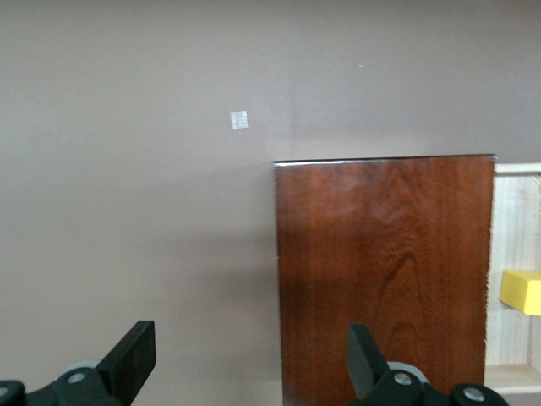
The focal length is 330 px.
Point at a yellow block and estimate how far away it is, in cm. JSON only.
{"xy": [521, 285], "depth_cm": 46.1}
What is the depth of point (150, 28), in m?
0.55
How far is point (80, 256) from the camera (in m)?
0.60
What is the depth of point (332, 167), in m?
0.37
